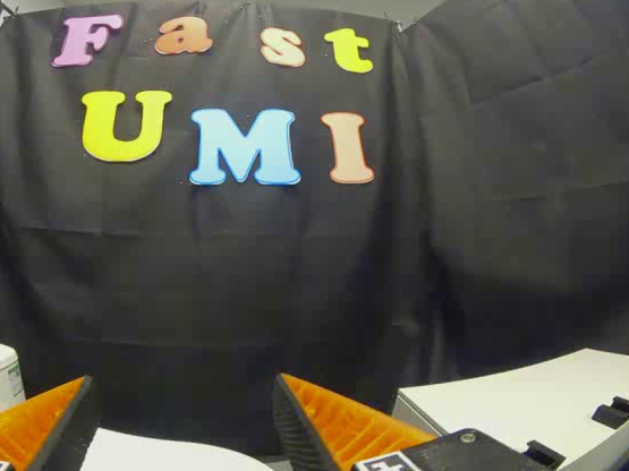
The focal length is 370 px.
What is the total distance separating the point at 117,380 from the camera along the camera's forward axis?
38.61 inches

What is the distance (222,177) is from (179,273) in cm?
37.7

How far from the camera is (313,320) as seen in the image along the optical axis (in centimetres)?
122.3

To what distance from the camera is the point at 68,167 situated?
0.97m

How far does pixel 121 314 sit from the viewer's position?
1.00 metres

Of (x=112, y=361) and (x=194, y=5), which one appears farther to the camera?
(x=194, y=5)

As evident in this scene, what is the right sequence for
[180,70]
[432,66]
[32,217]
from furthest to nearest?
[432,66]
[180,70]
[32,217]

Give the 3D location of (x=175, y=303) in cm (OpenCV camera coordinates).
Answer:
(-41.8, 24.7, 106.6)

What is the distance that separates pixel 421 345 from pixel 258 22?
5.061 ft

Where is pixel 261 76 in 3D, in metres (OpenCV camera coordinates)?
(-0.157, -0.661, 1.232)

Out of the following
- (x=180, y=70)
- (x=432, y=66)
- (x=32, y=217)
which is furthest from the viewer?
(x=432, y=66)

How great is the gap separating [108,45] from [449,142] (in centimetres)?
131.9

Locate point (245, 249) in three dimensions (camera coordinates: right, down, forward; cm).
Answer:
(-21.5, 5.1, 115.4)

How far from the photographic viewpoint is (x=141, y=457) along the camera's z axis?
0.46 metres

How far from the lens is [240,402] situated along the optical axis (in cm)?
112.6

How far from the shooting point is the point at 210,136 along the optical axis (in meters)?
1.14

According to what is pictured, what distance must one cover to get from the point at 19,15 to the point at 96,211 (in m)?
1.10

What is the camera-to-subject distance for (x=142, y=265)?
3.405 feet

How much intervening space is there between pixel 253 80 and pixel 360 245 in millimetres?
762

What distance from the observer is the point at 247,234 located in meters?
1.16

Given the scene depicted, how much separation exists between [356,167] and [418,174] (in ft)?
0.81
